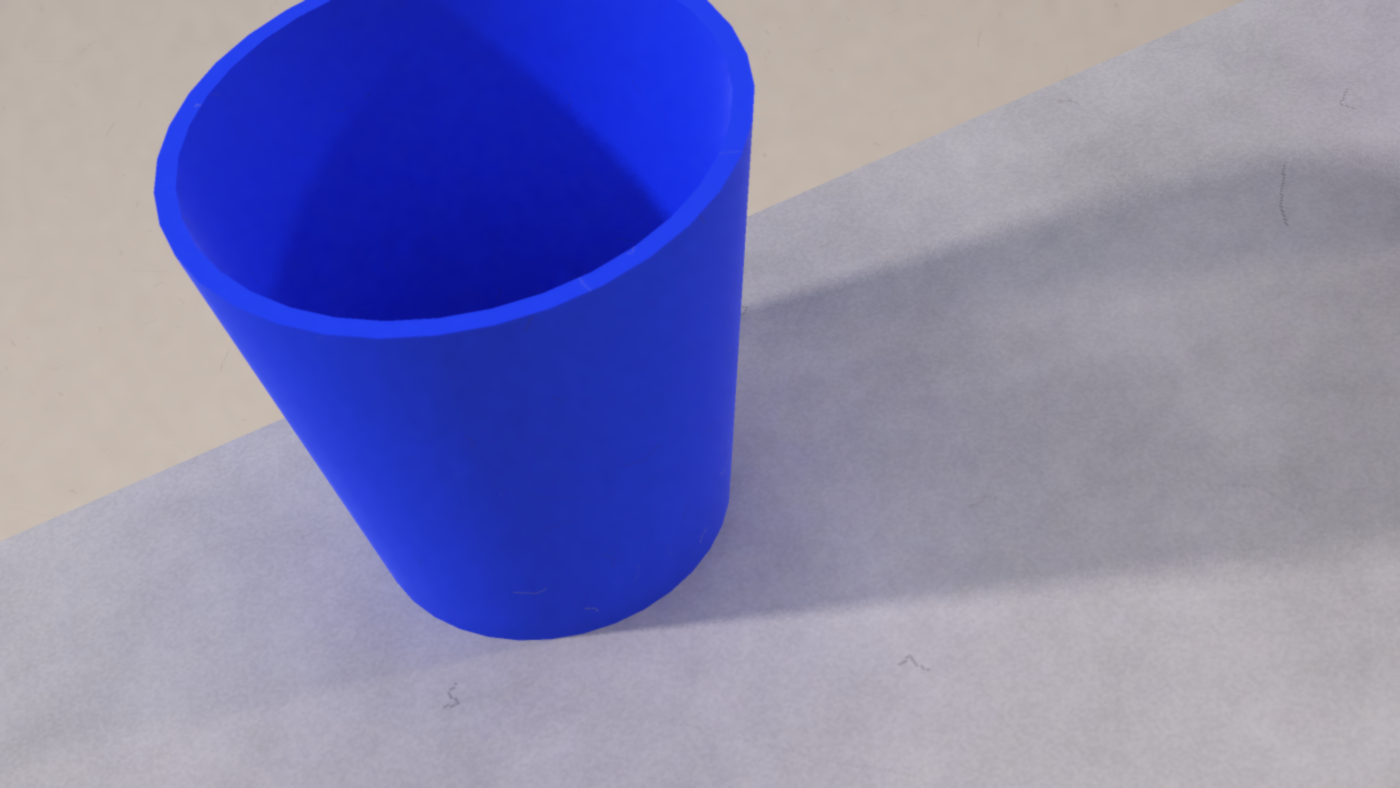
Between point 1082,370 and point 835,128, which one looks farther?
point 835,128

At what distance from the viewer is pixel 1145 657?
0.301 m

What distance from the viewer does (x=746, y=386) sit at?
34.9 cm

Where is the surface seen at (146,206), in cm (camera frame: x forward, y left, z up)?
(143.2, 38.1, 12.9)

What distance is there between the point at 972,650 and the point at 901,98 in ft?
3.716

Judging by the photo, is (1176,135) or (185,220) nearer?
(185,220)

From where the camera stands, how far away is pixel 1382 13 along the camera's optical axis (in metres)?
0.395

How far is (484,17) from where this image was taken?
12.33 inches

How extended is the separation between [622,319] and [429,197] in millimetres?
77

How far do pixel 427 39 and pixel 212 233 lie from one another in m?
0.048

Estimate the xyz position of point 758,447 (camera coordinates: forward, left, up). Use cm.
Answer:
(33.9, -1.0, -0.9)

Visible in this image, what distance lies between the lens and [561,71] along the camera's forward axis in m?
0.317

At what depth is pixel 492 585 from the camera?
0.997 ft

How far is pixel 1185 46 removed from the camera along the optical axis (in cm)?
39.6

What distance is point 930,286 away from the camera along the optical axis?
14.16 inches

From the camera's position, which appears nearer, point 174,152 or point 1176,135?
point 174,152

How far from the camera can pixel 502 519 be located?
0.288 meters

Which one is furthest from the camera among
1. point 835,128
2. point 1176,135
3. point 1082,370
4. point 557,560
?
point 835,128

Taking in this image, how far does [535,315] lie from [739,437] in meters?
0.093

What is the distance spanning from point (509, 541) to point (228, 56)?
0.081 m

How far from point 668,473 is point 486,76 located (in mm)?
70

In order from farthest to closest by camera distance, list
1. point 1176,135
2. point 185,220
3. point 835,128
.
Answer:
point 835,128 → point 1176,135 → point 185,220

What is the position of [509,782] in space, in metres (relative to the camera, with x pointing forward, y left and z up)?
(0.300, 0.027, -0.056)
